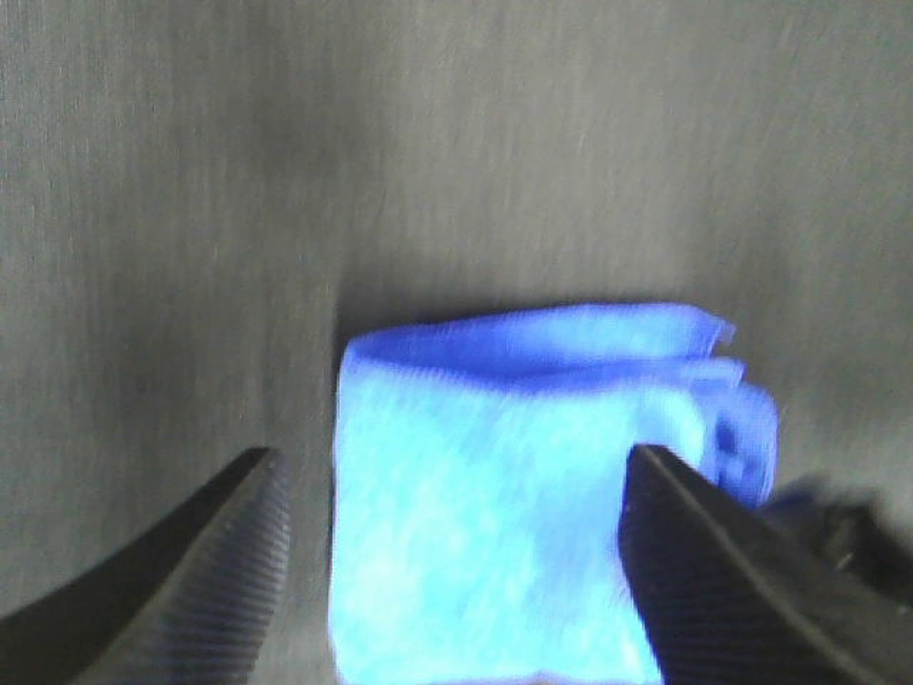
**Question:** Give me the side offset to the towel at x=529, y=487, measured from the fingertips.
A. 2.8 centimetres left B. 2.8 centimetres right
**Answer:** B.

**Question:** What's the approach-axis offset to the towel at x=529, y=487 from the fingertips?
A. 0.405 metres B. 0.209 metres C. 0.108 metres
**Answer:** C.

